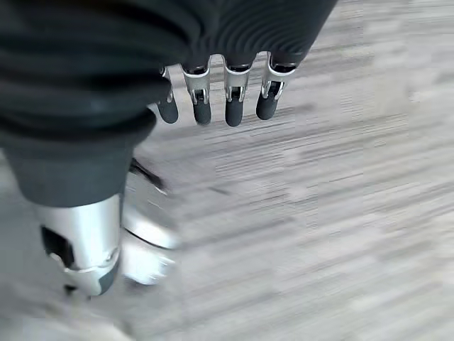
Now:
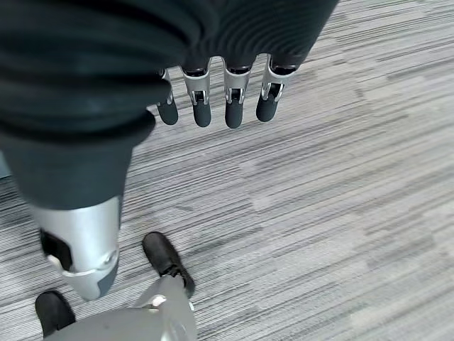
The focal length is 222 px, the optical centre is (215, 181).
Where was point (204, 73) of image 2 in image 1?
on the gripper
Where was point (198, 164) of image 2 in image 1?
[241, 146]
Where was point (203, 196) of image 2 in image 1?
[242, 181]
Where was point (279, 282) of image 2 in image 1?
[298, 268]
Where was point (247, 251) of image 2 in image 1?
[276, 239]
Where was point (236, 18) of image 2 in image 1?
on the gripper
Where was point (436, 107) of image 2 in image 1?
out of view
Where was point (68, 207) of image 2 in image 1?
on the gripper
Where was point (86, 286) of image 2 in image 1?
on the gripper
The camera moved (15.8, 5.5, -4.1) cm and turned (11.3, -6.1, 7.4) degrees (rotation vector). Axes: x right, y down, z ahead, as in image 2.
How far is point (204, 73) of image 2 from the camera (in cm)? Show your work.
Same point in image 1: it moves with the camera, so can't triangulate
Estimated depth ≈ 12.0 cm
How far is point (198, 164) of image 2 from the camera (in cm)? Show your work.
Same point in image 1: (241, 146)
Lens distortion: small
Without the rotation = (241, 146) rotated by (-11.3, 6.1, -7.4) degrees = (263, 185)
Shift in x = 263 - 198 = 65 px
Pixels from centre = 263 - 215 = 48 px
Depth = (focal length * move right - pixels from centre * move ahead) / shift = (222 * 15.8 - 48 * (-4.1)) / 65 = (3507.6 - (-196.8)) / 65 = 3704.4 / 65 = 57.0 cm
